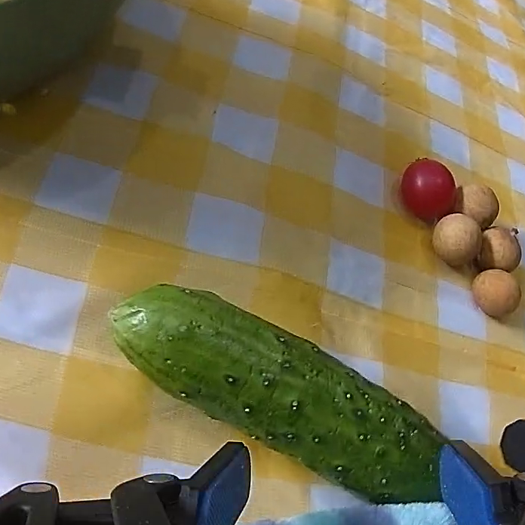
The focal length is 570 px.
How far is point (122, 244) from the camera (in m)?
0.203
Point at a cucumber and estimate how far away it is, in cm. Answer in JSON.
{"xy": [213, 355], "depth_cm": 17.2}
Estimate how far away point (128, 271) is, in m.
0.201
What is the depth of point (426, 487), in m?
0.197
